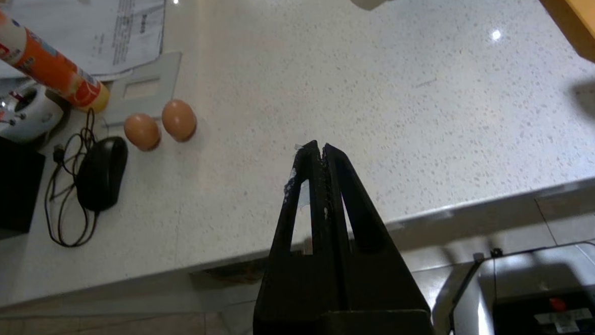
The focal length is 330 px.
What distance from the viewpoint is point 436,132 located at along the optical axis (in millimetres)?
363

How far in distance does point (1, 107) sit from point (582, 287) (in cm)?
121.4

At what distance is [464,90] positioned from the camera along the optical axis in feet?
1.219

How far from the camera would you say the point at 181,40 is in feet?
1.870

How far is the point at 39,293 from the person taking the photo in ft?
1.511

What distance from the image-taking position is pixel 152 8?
635 mm

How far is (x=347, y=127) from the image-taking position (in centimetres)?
40.0

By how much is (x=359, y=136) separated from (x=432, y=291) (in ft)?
2.731

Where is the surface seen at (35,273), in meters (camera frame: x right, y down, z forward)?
(-0.392, 0.159, 0.476)

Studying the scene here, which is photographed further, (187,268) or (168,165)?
(168,165)

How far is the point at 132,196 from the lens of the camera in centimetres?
47.2

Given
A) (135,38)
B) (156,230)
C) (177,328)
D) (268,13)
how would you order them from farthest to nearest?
1. (177,328)
2. (135,38)
3. (268,13)
4. (156,230)

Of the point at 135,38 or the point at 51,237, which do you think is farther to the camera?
the point at 135,38

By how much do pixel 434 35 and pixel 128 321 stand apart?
5.106 feet

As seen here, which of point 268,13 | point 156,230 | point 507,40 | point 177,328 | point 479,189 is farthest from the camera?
point 177,328

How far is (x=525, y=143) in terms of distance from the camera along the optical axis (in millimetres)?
331

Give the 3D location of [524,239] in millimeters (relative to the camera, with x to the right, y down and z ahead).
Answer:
(692, 219, 999)

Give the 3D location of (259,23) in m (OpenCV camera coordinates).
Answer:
(-0.061, -0.232, 0.522)

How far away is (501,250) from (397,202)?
0.850 m

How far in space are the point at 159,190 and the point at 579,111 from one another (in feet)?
1.650

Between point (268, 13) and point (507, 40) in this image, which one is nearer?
point (507, 40)

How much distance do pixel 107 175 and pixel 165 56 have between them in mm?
233

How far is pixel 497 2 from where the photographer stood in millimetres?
404
